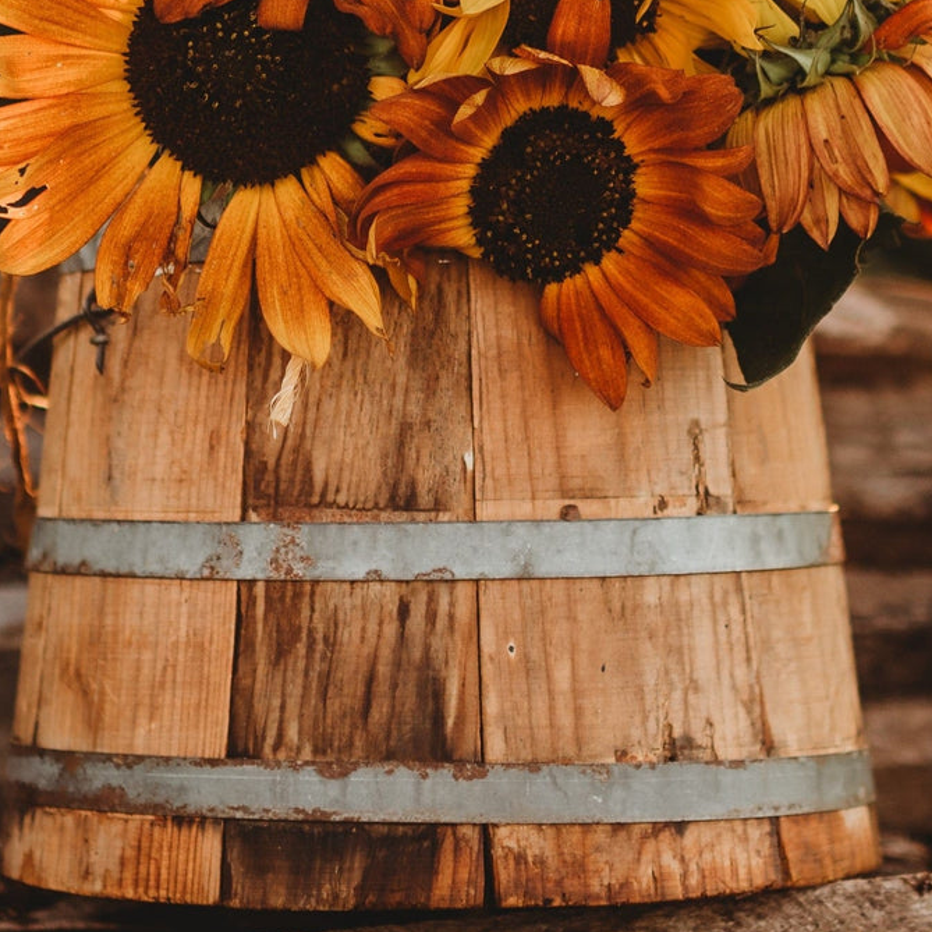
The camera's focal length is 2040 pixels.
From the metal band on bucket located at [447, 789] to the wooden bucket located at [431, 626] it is 0.046m.
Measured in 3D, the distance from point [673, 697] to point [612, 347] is 0.104m.
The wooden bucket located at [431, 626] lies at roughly 0.594m from the camera.
